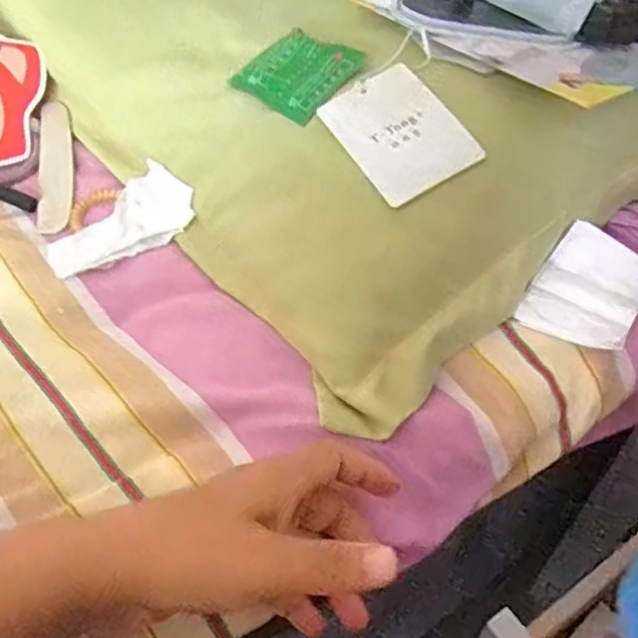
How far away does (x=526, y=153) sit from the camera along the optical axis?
14.87 inches

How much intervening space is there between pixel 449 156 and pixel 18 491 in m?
0.295

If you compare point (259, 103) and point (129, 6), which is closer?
point (259, 103)

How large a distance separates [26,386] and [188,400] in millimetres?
99

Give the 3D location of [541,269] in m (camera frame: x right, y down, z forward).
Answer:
(0.145, -0.032, 0.411)

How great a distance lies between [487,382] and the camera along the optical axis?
1.238 ft

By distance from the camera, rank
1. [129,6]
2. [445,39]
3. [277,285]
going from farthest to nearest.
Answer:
[129,6]
[445,39]
[277,285]

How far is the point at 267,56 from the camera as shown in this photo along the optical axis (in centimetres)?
44.3

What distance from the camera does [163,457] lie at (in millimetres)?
329

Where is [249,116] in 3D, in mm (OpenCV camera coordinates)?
(-47, -135, 422)

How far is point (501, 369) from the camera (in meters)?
0.381

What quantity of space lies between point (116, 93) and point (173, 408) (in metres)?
0.284

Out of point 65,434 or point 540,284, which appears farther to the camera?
point 540,284

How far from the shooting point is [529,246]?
385 millimetres

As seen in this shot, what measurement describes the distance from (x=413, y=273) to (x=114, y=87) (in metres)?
0.293

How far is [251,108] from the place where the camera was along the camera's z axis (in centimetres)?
42.4

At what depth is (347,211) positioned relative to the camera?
36.8cm

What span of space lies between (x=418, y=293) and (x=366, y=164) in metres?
0.084

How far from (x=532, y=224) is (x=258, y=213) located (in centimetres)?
16.8

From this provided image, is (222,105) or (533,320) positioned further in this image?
(222,105)

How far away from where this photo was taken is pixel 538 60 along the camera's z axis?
0.395 metres

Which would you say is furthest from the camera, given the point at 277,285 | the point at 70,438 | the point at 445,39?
the point at 445,39

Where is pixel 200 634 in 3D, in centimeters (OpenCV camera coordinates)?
(-5.6, 15.0, 29.9)
